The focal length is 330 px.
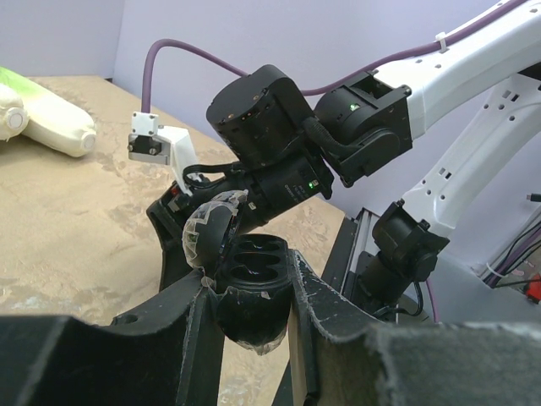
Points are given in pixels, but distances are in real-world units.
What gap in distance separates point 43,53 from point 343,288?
2.443ft

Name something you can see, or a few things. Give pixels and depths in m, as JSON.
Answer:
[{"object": "opened case", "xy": [252, 320], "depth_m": 0.095}]

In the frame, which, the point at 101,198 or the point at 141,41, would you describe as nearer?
the point at 101,198

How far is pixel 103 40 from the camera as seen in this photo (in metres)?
0.781

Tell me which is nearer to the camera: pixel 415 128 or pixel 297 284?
pixel 297 284

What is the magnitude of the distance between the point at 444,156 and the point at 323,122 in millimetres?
205

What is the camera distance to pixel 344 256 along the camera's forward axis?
58.1 cm

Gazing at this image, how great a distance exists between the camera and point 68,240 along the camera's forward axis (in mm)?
372

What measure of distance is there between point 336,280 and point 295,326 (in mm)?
449

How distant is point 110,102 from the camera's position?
2.344 ft

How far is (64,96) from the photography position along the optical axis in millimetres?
657

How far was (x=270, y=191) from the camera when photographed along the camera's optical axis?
0.930 feet

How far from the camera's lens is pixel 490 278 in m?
0.688

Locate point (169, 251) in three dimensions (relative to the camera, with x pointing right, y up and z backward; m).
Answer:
(-0.097, -0.042, -0.299)

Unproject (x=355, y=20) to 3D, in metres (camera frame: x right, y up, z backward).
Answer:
(0.154, 0.357, -0.631)

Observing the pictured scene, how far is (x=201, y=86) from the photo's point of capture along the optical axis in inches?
31.04

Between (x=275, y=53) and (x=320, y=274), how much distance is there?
48.0cm

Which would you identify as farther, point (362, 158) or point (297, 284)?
point (362, 158)
